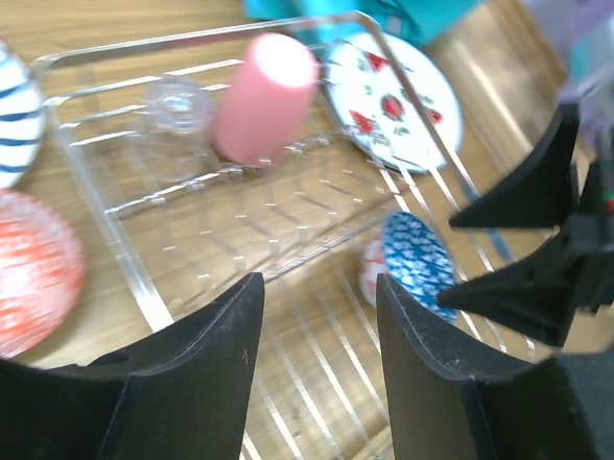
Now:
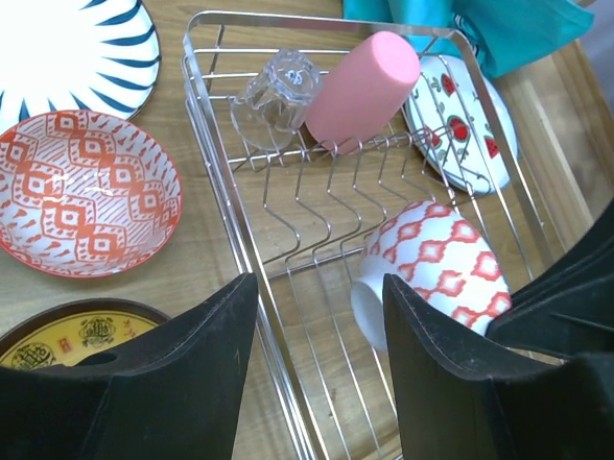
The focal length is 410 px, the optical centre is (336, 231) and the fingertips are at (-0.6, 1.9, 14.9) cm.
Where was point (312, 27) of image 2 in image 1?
[194, 44]
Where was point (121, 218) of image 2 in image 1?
[26, 287]
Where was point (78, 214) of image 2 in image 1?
out of view
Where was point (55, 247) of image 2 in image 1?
out of view
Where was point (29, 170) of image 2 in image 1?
out of view
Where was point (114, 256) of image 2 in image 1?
[23, 331]
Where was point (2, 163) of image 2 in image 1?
out of view
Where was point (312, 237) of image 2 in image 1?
[257, 254]
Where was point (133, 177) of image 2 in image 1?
[30, 243]
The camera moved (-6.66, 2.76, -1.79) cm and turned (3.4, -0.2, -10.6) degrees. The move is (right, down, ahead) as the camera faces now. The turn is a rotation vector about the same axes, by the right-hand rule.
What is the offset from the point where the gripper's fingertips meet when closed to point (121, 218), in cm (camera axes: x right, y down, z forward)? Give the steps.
In image 1: (26, 287)
Lens distortion: small
Without the rotation = (26, 287) rotated by (-3.4, 0.2, 10.6) degrees = (19, 253)
Shift in x = 19 - 121 = -102 px
Pixels from centre = 19 - 336 = -317 px
Depth = (focal length * move right - pixels from centre * move ahead) / shift = (410 * (-6.66) - (-317) * (-1.79)) / (-102) = (-2730.6 - 567.43) / (-102) = -3298.03 / (-102) = 32.3 cm
Right of the camera ≈ -17.1 cm
Down from the camera ≈ -1.0 cm
From the fingertips = (right, down, depth) - fingertips = (-17.1, -1.0, 32.3) - (-0.6, 1.9, 14.9) = (-16.5, -2.9, 17.4) cm
Between the fingers? no
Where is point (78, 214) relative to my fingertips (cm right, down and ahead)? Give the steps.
In image 1: out of view, so can't triangulate
Depth ≈ 30.5 cm
Right of the camera ≈ -19.4 cm
Down from the camera ≈ -1.3 cm
From the fingertips = (right, down, depth) - fingertips = (-19.4, -1.3, 30.5) - (-0.6, 1.9, 14.9) = (-18.8, -3.2, 15.6) cm
Between the fingers? no
